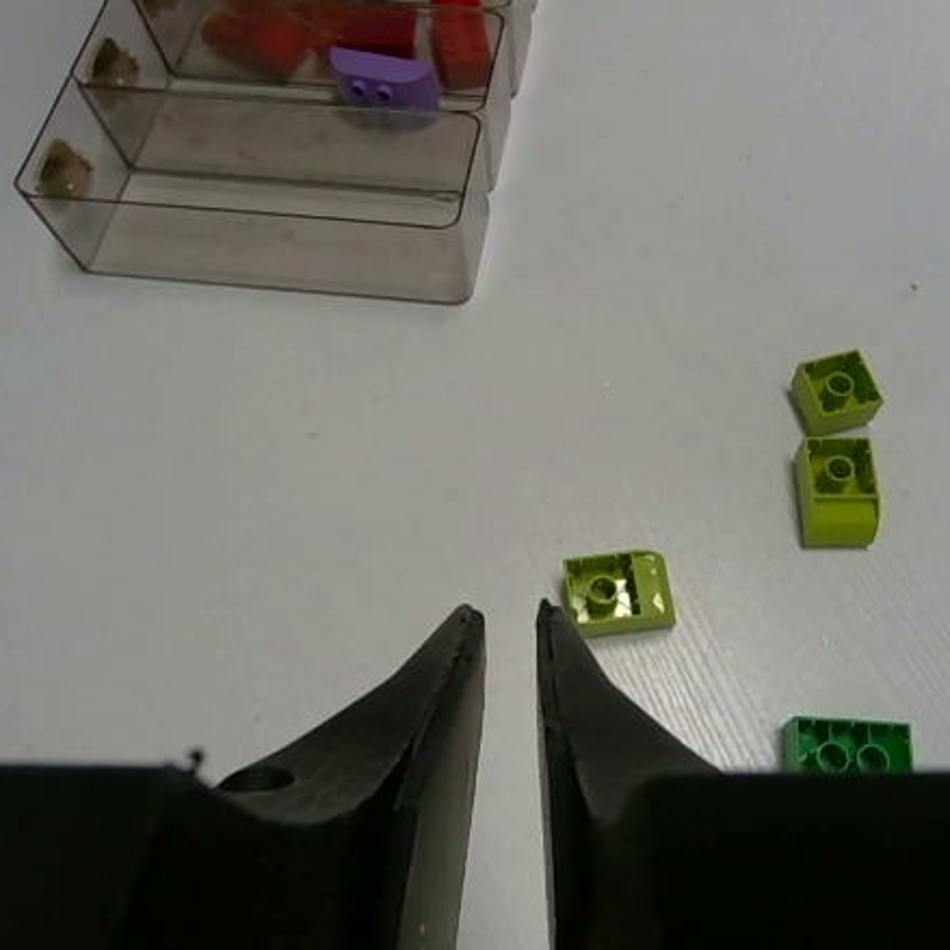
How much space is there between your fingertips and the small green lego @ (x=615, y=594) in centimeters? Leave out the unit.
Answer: 22.8
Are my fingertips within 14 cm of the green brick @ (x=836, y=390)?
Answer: No
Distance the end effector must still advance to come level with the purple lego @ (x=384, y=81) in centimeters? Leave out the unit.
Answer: 42.7
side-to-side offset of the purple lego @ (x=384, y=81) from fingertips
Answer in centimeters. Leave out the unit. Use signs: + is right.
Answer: -9.0
